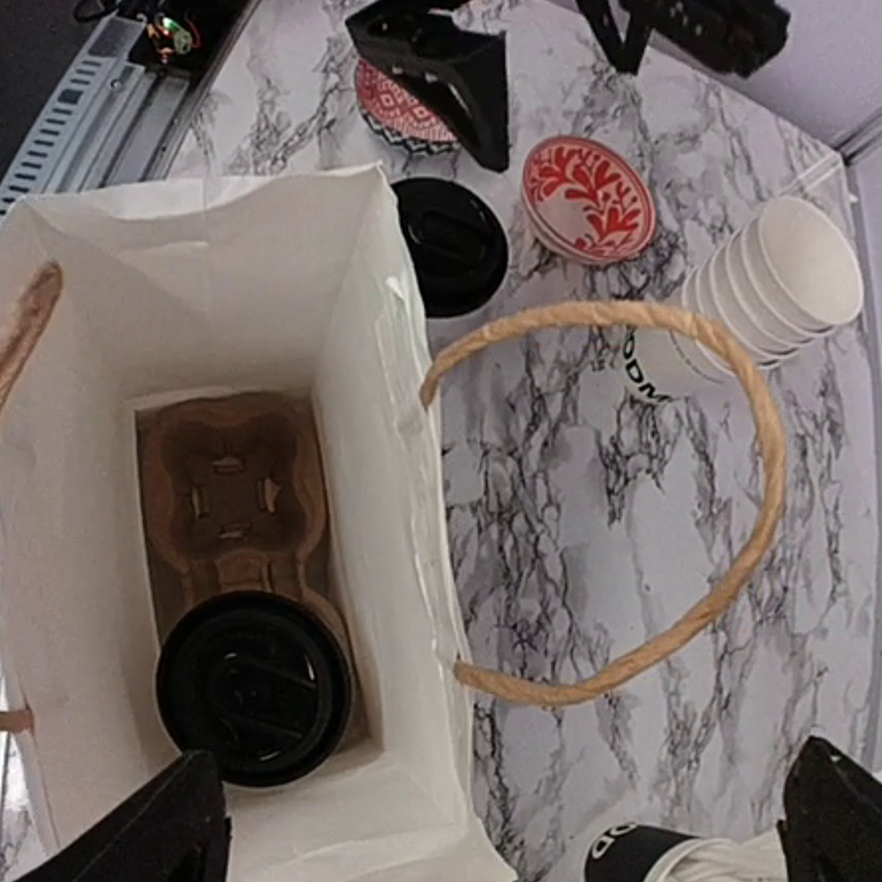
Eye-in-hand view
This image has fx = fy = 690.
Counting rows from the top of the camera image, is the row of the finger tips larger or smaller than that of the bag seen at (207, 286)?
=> larger
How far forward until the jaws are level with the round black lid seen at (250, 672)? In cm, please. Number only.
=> 14.6
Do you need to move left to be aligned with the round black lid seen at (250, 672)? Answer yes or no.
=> yes
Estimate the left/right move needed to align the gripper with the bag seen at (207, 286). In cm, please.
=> left by 10.7
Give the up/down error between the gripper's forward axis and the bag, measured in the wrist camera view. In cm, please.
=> up by 4.2
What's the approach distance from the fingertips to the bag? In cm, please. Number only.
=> 17.1
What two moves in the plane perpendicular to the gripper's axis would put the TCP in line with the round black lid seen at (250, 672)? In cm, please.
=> left by 11.1, down by 12.1
